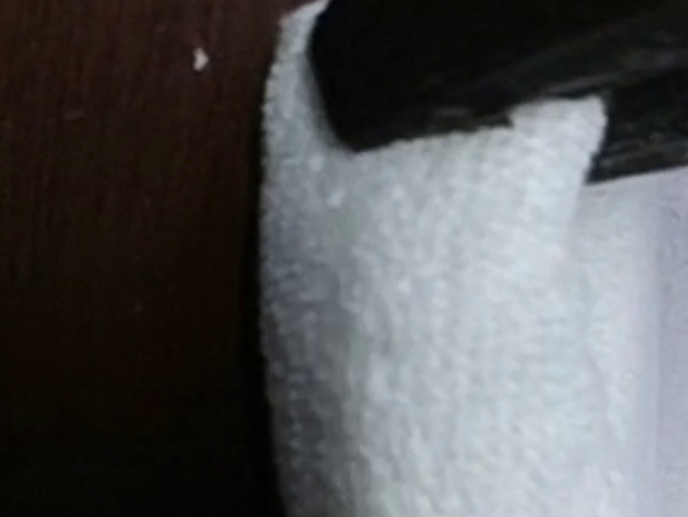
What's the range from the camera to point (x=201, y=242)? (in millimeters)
Roughly 82 millimeters
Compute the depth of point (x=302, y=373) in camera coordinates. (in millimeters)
Roughly 71 millimeters
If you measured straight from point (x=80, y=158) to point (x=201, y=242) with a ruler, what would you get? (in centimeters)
Roughly 1.5 centimeters
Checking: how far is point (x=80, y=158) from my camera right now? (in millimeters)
Roughly 74 millimeters
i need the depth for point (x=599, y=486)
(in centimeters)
Roughly 6.2 centimeters
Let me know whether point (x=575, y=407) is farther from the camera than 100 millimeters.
No
